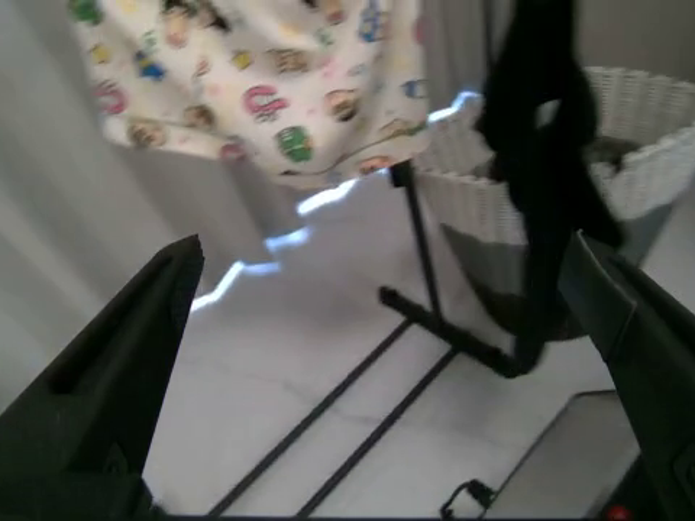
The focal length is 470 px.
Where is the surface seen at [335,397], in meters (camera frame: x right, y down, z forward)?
(-0.027, 0.303, 1.035)

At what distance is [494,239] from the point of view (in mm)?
834

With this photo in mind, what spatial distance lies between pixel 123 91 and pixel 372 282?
798mm

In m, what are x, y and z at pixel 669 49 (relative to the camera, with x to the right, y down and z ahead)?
(0.855, -0.560, 1.241)

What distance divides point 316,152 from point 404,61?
155 millimetres

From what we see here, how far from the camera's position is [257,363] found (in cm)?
115.7

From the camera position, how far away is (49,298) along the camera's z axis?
1.220m

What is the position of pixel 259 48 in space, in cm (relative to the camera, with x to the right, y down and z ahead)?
(-10.7, -25.8, 56.9)

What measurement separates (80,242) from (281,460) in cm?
77.3

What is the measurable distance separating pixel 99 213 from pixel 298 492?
85.8 cm

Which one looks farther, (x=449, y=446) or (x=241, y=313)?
(x=241, y=313)

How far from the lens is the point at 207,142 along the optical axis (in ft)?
2.149

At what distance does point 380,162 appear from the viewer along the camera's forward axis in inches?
25.80

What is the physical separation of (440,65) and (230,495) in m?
1.674

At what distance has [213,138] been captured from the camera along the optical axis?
0.648 meters

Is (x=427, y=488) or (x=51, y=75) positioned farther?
(x=51, y=75)

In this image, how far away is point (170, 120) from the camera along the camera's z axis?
638mm

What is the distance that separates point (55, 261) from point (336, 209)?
0.813 meters

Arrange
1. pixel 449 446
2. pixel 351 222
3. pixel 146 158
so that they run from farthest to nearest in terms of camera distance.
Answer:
pixel 351 222 → pixel 146 158 → pixel 449 446

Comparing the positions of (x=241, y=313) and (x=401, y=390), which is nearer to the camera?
(x=401, y=390)

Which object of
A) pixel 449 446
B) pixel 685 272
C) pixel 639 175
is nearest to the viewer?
pixel 639 175

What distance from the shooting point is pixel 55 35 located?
98.9cm

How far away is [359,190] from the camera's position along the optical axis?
62.53 inches
